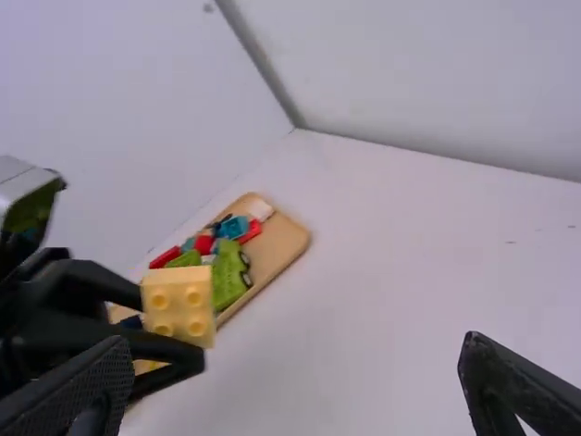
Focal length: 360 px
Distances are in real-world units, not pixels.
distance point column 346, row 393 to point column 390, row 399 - 4.0 cm
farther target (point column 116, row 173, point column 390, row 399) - point column 116, row 173
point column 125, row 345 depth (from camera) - 9.4 cm
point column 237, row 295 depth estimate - 47.0 cm
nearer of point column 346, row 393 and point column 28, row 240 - point column 28, row 240
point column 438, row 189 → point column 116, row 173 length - 58.4 cm
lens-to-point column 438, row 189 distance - 44.5 cm
